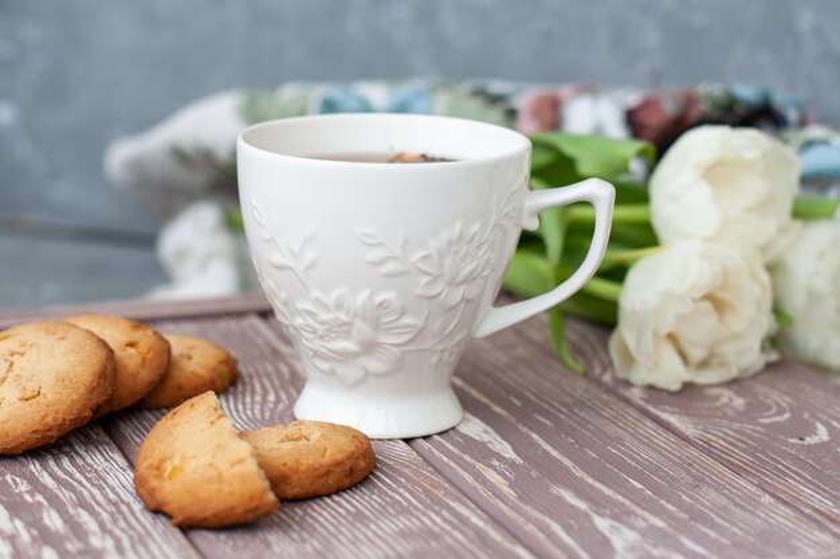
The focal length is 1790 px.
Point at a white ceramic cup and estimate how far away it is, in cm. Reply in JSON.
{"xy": [392, 256], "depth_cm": 51.9}
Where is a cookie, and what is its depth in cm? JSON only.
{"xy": [201, 469], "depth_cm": 48.4}
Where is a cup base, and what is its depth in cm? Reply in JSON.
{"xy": [381, 412], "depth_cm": 55.4}
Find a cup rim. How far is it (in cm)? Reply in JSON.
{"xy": [381, 115], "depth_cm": 58.2}
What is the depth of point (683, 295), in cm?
59.6
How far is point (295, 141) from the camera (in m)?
0.57
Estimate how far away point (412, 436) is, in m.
0.55
